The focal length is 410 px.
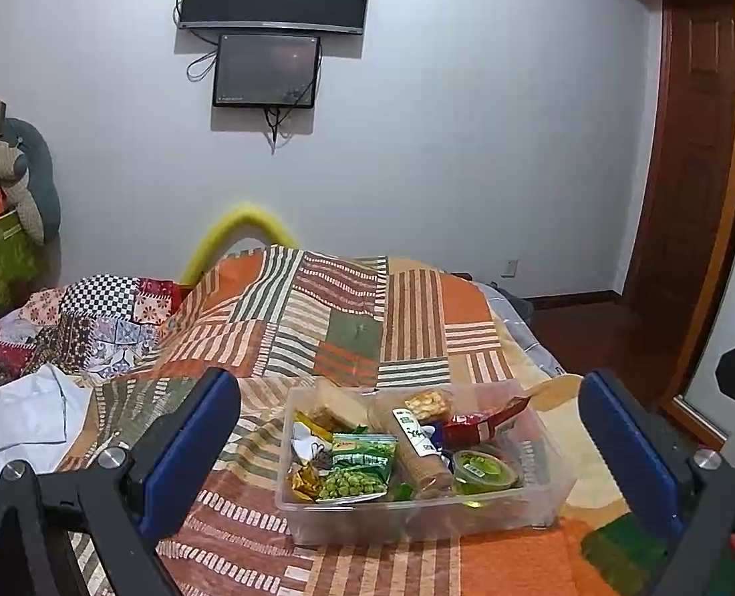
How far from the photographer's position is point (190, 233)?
1.588 m

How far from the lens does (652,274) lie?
1904 millimetres

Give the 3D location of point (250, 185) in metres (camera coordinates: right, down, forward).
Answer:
(-0.477, -0.443, 1.566)

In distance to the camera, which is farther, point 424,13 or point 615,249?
point 615,249

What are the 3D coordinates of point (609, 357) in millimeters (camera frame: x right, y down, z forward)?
(1152, 315, 1721)

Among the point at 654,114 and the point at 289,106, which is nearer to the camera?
the point at 289,106

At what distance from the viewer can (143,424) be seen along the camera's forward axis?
41.1 centimetres

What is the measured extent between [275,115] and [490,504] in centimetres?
153.1

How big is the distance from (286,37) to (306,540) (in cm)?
153.3

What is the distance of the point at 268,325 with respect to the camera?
2.286 feet

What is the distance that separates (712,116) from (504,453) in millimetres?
2077

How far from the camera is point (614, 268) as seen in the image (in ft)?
7.278

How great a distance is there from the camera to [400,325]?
2.683ft

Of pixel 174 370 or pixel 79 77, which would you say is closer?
pixel 174 370

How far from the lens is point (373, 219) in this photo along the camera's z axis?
174.7cm

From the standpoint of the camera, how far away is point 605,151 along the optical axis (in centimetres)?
185.3

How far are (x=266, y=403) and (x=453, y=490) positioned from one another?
298 millimetres

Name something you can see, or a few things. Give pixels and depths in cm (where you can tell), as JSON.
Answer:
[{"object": "green pea packet", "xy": [357, 472], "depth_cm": 30.7}, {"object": "clear plastic bin", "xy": [431, 516]}, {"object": "white cloth", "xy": [10, 424]}, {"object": "bed", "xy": [344, 316], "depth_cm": 79.1}]
